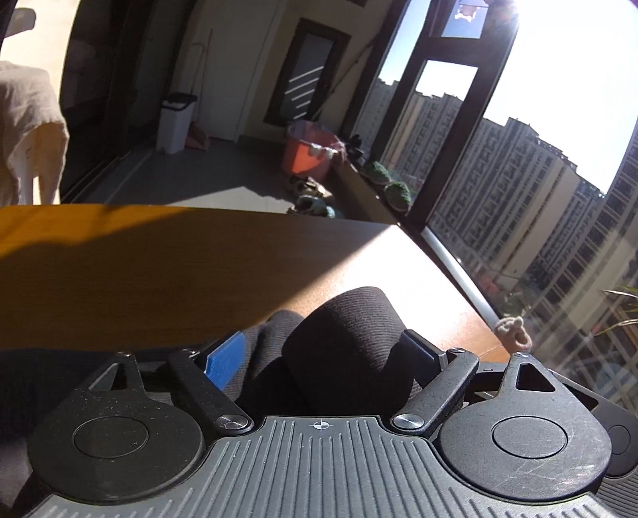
Where in the image do you see the orange bucket, and how far from the camera (in cm)? Answer skip if you can't see it.
309,150, 186.8 cm
Where in the image can you see a wooden table? Answer skip if you can't see it.
160,271
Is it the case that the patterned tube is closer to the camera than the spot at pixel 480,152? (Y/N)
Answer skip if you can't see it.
skip
At which pixel can you see the white bin, and how far away, in cm? Answer skip if you can't see it.
176,122, 157.3 cm
